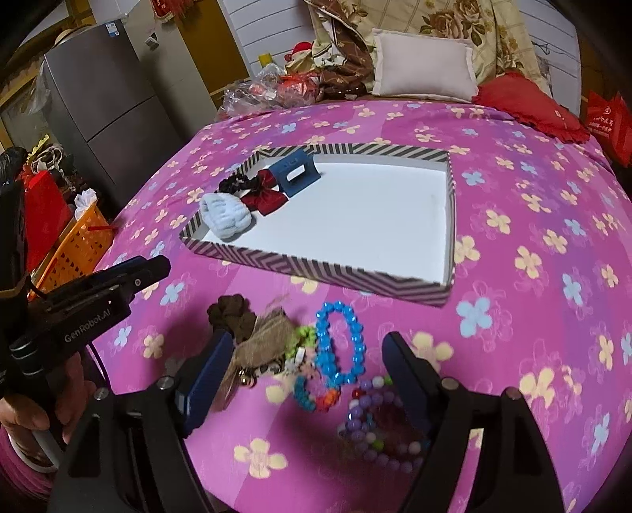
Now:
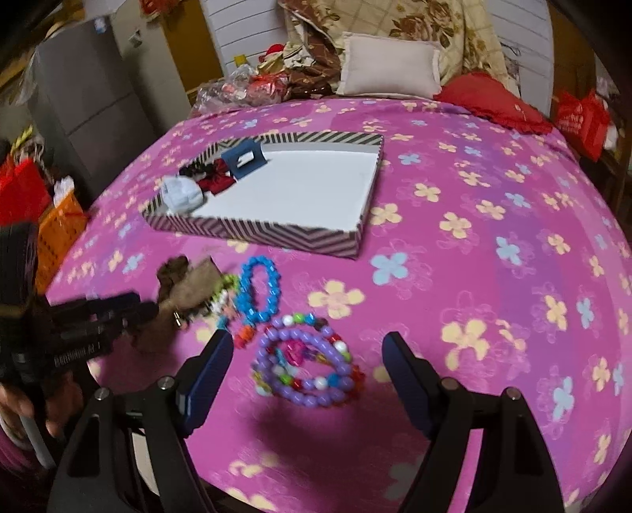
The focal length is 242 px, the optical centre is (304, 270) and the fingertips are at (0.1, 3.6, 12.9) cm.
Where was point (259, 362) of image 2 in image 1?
[347, 427]
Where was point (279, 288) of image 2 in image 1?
[363, 343]
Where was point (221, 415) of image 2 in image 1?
[302, 477]
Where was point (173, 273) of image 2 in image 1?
[229, 317]
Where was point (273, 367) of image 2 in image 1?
[364, 433]
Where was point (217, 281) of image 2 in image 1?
[291, 335]
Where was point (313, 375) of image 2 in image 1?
[406, 439]
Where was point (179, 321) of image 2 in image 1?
[244, 377]
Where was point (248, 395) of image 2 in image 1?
[333, 459]
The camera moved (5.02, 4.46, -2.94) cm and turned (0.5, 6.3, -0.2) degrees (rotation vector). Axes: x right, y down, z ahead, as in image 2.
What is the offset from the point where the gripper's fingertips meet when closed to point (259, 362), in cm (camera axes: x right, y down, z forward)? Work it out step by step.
Same point in image 1: (347, 427)
Lens distortion: too large to triangulate
Depth by eye ≈ 17.1 cm
Right of the camera ≈ -3.4 cm
Down from the camera ≈ 6.9 cm
From the fingertips = (right, down, depth) − fingertips = (-3.4, 6.9, 17.1) − (0.1, 3.6, 12.9) = (-3.5, 3.3, 4.2) cm
Between the fingers? no
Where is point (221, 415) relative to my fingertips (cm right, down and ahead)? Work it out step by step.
Same point in image 1: (302, 477)
Lens distortion: too large to triangulate
Depth by eye ≈ 16.0 cm
Right of the camera ≈ -6.7 cm
Down from the camera ≈ 11.6 cm
From the fingertips = (right, down, depth) − fingertips = (-6.7, 11.6, 16.0) − (0.1, 3.6, 12.9) = (-6.8, 8.0, 3.1) cm
Between the fingers? no
